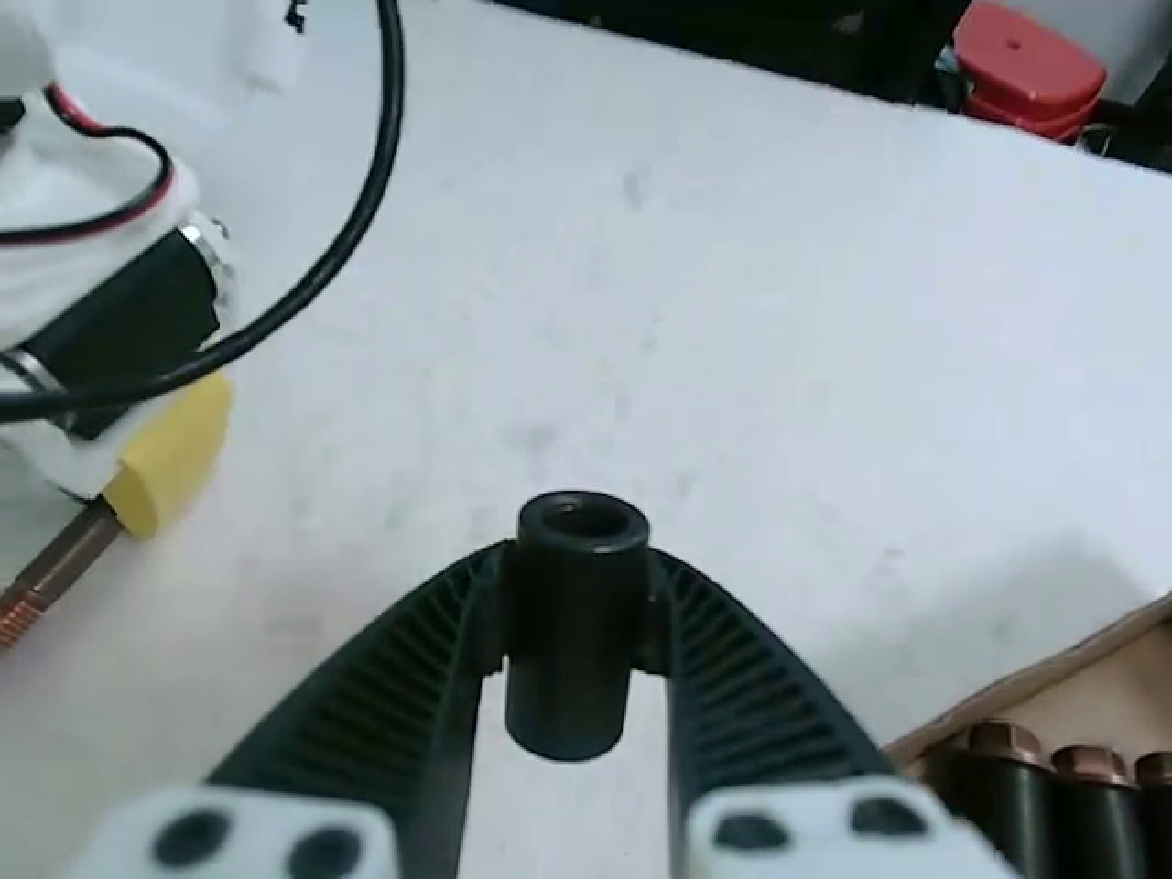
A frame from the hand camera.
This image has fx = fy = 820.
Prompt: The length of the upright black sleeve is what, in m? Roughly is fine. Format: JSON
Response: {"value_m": 0.04}

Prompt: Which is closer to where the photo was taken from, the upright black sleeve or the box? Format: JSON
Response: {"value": "upright black sleeve"}

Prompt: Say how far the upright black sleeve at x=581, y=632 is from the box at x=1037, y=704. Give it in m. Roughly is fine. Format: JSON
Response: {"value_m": 0.16}

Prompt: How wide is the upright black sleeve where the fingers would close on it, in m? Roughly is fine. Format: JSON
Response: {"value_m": 0.02}

